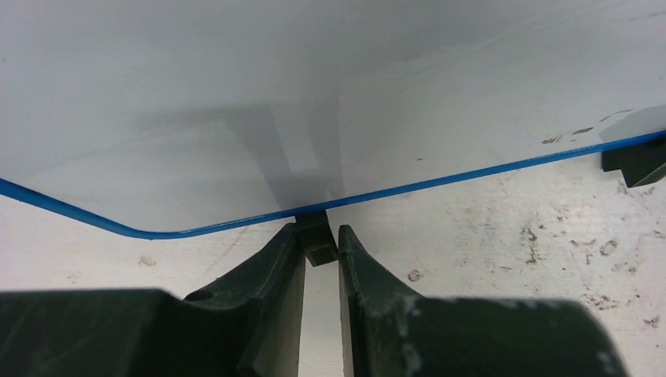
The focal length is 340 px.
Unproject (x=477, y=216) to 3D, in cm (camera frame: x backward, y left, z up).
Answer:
(-16.7, -7.2, -1.2)

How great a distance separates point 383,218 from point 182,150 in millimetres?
99

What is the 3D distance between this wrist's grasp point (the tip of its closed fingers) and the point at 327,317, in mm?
60

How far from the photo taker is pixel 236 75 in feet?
0.251

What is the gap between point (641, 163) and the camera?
14.1 centimetres

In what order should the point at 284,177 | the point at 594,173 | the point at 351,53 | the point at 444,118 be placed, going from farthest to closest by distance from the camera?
the point at 594,173 → the point at 284,177 → the point at 444,118 → the point at 351,53

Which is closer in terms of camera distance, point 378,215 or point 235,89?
point 235,89

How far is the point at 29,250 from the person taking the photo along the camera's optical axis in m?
0.172

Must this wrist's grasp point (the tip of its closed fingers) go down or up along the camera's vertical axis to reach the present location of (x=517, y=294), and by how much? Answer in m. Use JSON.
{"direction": "down", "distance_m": 0.037}

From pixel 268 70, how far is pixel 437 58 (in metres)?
0.039

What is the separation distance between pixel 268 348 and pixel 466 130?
0.283 ft

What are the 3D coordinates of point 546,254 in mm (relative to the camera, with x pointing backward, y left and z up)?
(-173, -110, -32)

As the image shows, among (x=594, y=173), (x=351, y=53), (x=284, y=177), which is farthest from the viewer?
(x=594, y=173)

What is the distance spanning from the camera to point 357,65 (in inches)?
3.03

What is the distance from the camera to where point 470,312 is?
0.032 meters

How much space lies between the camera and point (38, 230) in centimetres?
16.8

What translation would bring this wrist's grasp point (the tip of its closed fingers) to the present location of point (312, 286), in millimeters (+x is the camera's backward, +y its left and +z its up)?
(-28, 5, -32)

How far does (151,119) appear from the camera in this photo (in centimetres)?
8.8

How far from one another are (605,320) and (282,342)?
0.194m

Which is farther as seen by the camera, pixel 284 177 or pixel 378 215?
pixel 378 215

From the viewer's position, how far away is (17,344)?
3.1 centimetres

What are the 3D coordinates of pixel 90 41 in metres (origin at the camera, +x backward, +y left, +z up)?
(-0.065, 0.047, 0.029)

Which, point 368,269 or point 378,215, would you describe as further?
point 378,215

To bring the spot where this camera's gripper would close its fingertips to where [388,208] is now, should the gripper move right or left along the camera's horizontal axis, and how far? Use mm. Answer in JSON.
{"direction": "right", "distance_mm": 33}

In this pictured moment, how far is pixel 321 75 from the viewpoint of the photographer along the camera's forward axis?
79 millimetres

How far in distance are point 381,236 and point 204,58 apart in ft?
0.400

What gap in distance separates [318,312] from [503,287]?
0.098 metres
